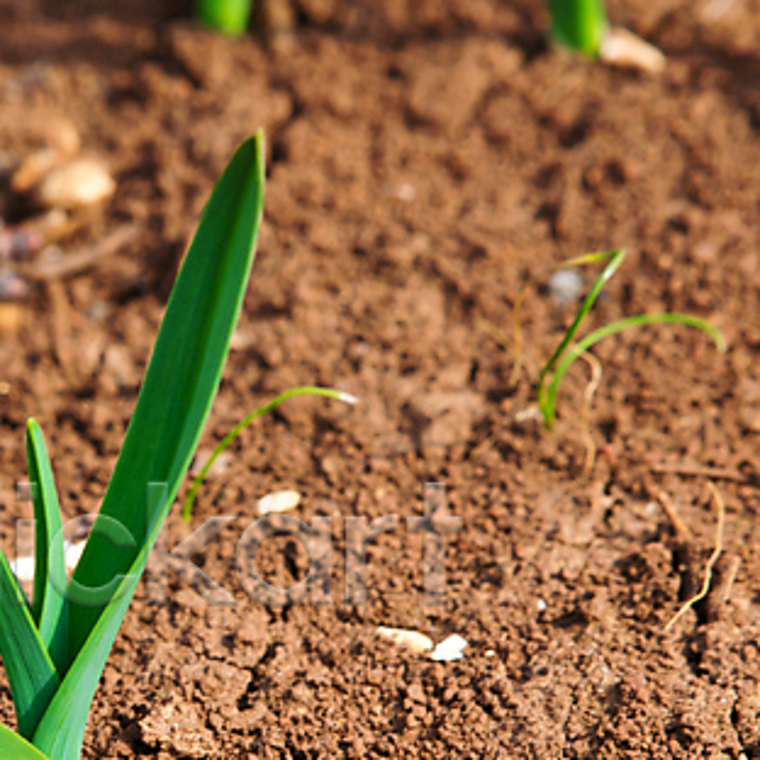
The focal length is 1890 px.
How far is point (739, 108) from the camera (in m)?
0.66
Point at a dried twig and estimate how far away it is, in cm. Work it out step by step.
Location: (710, 561)
Edge pixels: (668, 629), (719, 490)
Span in the image = √((719 - 668)² + (629 - 490)²) = 148 px
Real span ≈ 3.9 cm
Distance = focal length · real span / span in the image = 1890 · 3.9 / 148 = 49.8 cm
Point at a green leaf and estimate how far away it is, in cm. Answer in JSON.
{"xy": [157, 442], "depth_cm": 42.0}
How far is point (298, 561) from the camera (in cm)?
53.8
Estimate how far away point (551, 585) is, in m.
0.52
